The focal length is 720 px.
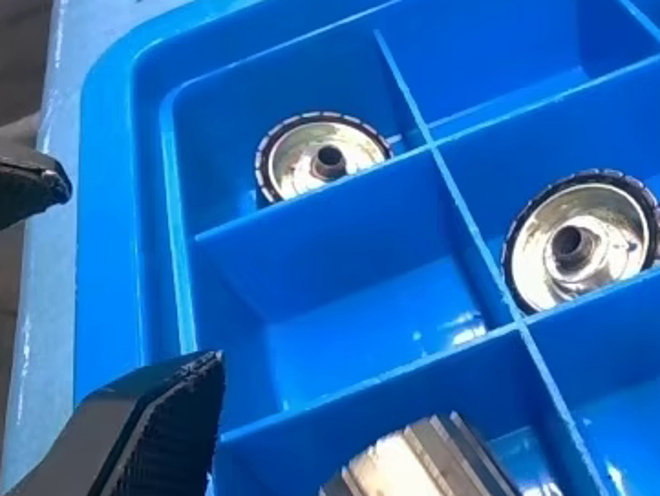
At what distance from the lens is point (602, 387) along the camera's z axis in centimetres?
13.9

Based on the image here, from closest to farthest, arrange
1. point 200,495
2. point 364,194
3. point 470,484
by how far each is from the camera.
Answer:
point 200,495 → point 470,484 → point 364,194

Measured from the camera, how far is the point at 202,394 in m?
0.09

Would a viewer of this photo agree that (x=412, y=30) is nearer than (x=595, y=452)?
No

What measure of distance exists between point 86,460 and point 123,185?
3.58 inches

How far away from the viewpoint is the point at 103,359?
0.13 metres

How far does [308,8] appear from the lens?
0.18 m

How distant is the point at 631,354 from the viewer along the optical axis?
13.3cm

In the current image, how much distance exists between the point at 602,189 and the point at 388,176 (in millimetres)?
45

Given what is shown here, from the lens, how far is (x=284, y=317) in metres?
0.18

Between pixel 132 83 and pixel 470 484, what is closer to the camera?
pixel 470 484

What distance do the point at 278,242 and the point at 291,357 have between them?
0.096 ft

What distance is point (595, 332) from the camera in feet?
0.41

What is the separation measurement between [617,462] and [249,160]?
120 millimetres

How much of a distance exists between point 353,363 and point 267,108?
72 mm

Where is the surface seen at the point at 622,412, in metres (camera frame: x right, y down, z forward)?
(0.058, 0.033, 0.139)

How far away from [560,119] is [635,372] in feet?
0.19

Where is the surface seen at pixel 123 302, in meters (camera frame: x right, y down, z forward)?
(-0.037, 0.010, 0.132)

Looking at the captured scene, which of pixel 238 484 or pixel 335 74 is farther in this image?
pixel 335 74

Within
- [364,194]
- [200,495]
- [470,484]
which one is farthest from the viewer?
[364,194]

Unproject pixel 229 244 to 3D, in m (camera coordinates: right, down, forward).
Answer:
(-0.021, -0.001, 0.158)

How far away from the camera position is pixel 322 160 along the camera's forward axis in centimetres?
17.6

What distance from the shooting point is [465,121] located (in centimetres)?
20.3
